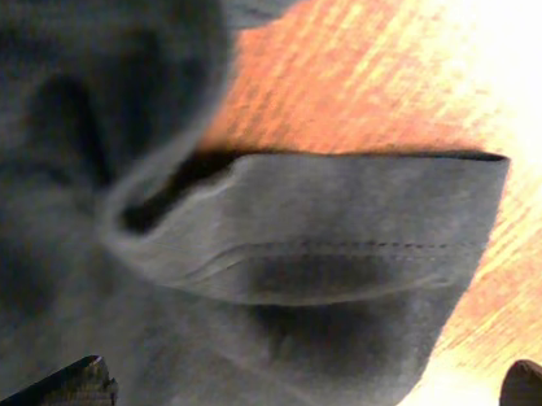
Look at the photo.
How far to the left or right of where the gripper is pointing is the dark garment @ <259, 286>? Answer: Maybe 1.1 centimetres to the left.
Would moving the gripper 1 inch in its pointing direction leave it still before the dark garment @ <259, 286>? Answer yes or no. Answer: no
